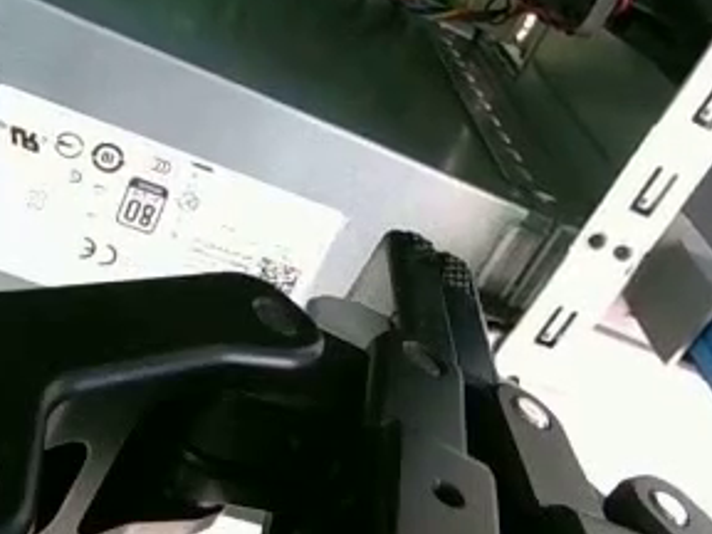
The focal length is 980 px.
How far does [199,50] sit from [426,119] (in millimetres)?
64

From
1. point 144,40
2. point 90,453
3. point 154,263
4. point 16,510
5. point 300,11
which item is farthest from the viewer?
point 300,11

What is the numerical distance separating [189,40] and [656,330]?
268 millimetres

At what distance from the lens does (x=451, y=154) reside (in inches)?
9.20

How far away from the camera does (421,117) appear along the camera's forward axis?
247 millimetres

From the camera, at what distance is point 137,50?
0.647ft

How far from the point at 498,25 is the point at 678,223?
0.132m

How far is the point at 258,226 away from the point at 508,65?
0.137m

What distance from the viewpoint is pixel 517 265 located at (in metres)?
0.231

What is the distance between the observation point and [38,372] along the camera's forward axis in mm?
87

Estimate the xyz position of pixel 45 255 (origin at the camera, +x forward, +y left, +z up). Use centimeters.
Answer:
(21.7, 6.9, 0.2)

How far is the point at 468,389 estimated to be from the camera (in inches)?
4.89

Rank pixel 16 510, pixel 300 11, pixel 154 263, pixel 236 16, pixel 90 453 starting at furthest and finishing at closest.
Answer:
pixel 300 11 > pixel 236 16 > pixel 154 263 > pixel 90 453 > pixel 16 510

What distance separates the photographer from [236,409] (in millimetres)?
106

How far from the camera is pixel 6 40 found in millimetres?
193

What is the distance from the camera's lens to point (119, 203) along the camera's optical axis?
8.40 inches

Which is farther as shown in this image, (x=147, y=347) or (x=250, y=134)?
(x=250, y=134)

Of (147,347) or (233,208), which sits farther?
(233,208)

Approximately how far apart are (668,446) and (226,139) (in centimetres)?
35.3

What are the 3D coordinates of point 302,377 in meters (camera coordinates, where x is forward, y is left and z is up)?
(0.109, 0.006, -0.012)

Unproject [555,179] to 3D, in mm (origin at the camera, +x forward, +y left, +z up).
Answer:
(249, -50, 22)

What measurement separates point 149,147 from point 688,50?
0.366 feet

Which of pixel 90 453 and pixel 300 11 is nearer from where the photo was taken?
pixel 90 453
